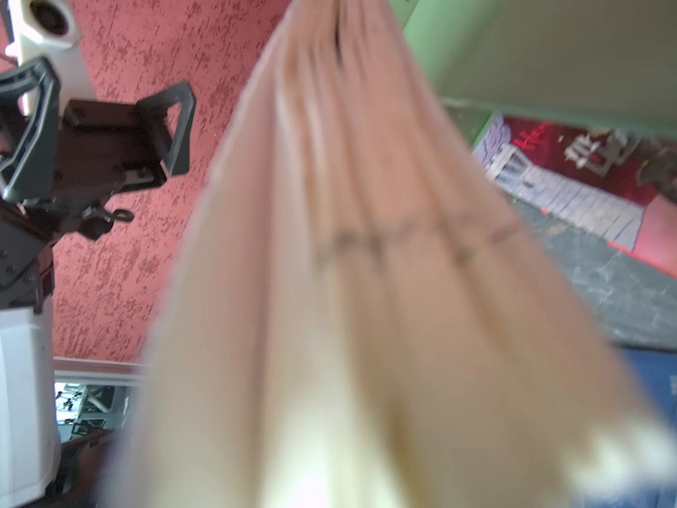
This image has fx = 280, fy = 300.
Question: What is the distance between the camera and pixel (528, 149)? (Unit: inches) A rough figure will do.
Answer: 11 in

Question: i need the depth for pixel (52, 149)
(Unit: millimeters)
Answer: 160 mm

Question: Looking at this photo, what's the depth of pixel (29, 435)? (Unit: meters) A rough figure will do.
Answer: 0.25 m

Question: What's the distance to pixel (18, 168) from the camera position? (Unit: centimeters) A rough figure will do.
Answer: 16 cm

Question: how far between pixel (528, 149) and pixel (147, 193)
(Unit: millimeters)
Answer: 592 mm

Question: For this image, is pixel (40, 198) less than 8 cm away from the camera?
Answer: no

